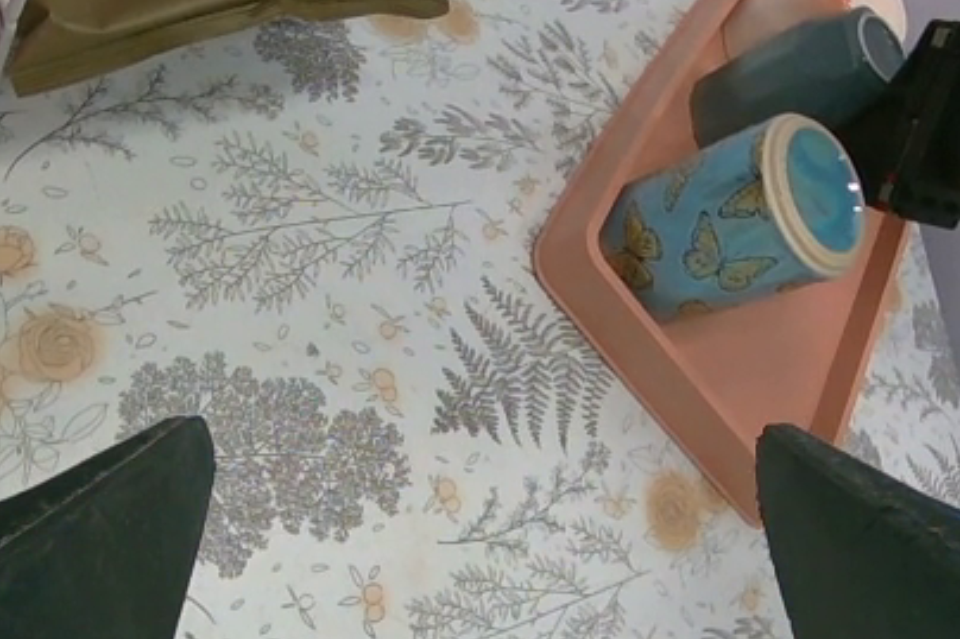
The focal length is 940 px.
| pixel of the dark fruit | Not found. |
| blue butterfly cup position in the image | [735, 214] |
